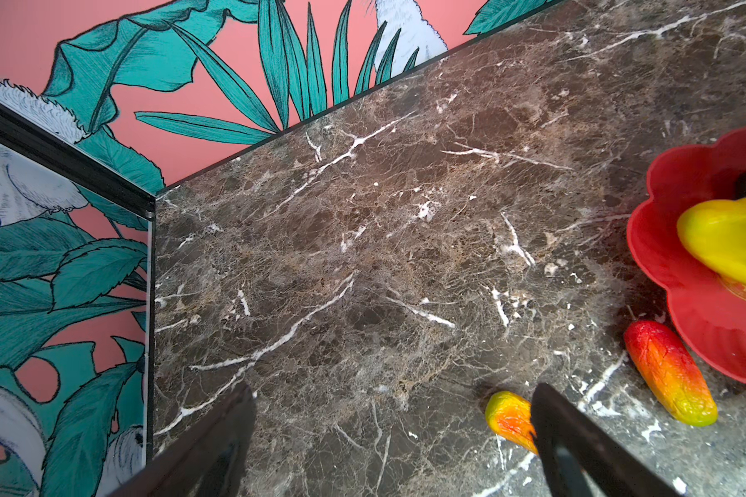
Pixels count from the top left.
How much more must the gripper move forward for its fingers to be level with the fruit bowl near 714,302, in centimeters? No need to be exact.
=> It's 15 cm.
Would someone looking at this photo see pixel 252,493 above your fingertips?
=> No.
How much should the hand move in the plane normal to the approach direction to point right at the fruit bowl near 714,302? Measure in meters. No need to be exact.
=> It's 0.31 m to the right and 0.08 m down.
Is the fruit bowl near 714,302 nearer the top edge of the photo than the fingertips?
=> Yes.
